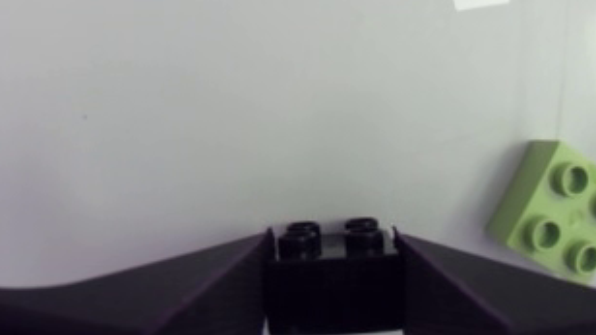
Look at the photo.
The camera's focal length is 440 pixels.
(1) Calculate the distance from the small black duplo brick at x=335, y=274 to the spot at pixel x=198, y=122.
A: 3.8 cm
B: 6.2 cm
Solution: B: 6.2 cm
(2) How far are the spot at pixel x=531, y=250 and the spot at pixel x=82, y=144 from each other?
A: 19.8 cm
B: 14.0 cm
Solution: B: 14.0 cm
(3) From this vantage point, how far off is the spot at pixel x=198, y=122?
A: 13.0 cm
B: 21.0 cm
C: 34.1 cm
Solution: A: 13.0 cm
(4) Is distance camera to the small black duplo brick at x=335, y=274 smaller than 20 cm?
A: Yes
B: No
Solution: A: Yes
